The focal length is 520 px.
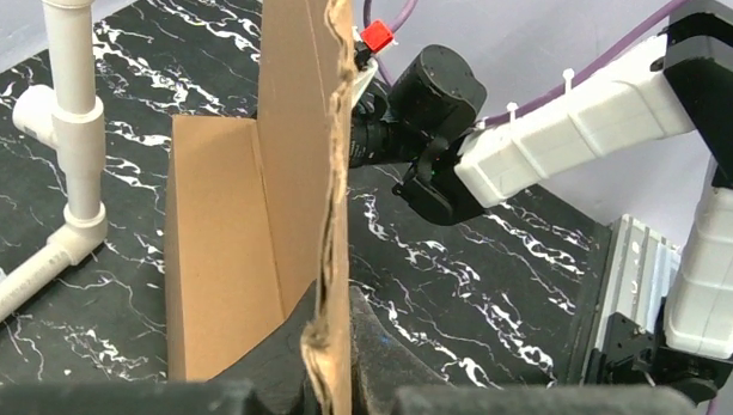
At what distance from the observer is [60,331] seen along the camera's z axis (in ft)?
1.389

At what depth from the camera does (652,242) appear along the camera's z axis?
79.1 cm

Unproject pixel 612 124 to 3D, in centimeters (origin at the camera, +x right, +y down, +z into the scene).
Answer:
(17.8, -6.0, 38.4)

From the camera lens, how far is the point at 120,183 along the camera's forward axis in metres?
0.526

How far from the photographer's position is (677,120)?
1.171ft

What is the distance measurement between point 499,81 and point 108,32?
1.707ft

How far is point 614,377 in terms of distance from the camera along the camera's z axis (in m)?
0.594

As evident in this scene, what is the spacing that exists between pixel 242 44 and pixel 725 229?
59.6 centimetres

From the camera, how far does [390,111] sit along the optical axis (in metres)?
0.455

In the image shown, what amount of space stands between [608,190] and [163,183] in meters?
0.626

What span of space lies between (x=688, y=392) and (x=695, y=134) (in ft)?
1.133

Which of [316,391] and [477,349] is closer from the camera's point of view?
[316,391]

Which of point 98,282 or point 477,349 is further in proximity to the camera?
point 477,349

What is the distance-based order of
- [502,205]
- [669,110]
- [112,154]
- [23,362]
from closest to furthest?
[669,110] → [23,362] → [112,154] → [502,205]

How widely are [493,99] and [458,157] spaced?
0.336 metres

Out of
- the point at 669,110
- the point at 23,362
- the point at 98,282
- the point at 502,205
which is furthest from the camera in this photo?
the point at 502,205

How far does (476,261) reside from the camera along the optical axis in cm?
64.2

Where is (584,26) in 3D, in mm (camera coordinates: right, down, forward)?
(264, -219, 648)

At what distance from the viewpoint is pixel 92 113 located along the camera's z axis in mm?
352

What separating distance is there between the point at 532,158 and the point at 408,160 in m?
0.116

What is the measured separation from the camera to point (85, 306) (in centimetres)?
44.2

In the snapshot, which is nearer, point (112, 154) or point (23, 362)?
point (23, 362)

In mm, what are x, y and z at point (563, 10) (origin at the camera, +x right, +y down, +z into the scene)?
(239, -239, 646)
